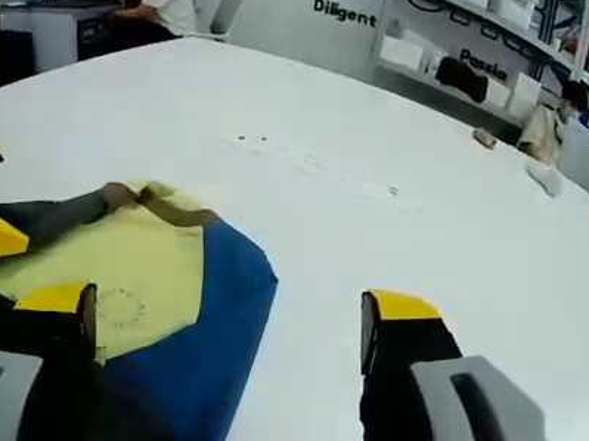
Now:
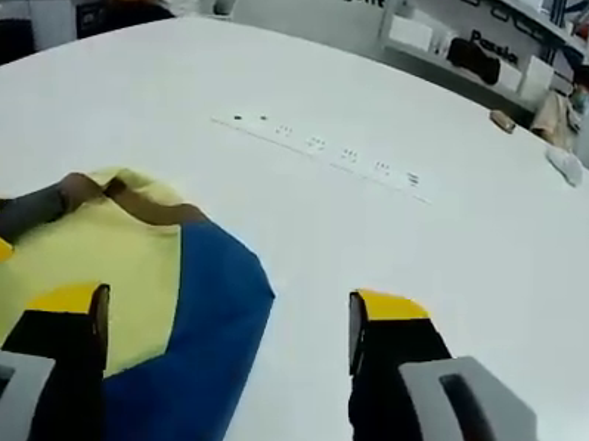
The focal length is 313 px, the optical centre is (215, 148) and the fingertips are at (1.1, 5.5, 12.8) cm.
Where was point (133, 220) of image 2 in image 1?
[162, 222]
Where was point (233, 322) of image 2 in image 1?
[246, 302]
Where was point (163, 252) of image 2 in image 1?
[188, 248]
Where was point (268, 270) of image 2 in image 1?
[271, 263]
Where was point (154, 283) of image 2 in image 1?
[181, 272]
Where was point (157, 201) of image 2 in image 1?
[179, 207]
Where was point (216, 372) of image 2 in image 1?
[234, 339]
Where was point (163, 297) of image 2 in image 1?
[189, 282]
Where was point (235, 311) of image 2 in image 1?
[247, 294]
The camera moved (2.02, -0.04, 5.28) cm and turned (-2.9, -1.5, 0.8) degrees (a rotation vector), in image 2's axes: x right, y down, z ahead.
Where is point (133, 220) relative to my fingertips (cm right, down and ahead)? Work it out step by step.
Same point in image 1: (162, 222)
Lens distortion: small
Without the rotation = (162, 222) rotated by (2.9, 1.5, -0.8) degrees = (172, 206)
Disparity in x = 172 - 133 = 39 px
Pixels from centre = 172 - 215 = -43 px
Depth = (focal length · move right - pixels from centre · move ahead) / disparity = (313 · 2.02 - (-43) · 5.28) / 39 = (632.26 - (-227.04)) / 39 = 859.3 / 39 = 22.0 cm
Right of the camera ≈ -6.0 cm
Down from the camera ≈ 5.3 cm
Offset = (right, down, depth) - fingertips = (-6.0, 5.3, 22.0) - (1.1, 5.5, 12.8) = (-7.1, -0.2, 9.2) cm
Is that point where the fingertips would close? no
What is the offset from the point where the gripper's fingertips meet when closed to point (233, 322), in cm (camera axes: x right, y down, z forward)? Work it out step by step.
Same point in image 1: (246, 302)
Lens distortion: too large to triangulate
Estimated depth ≈ 16.4 cm
Right of the camera ≈ 1.1 cm
Down from the camera ≈ 10.2 cm
Offset = (right, down, depth) - fingertips = (1.1, 10.2, 16.4) - (1.1, 5.5, 12.8) = (0.0, 4.7, 3.6) cm
Is that point where the fingertips would close? no
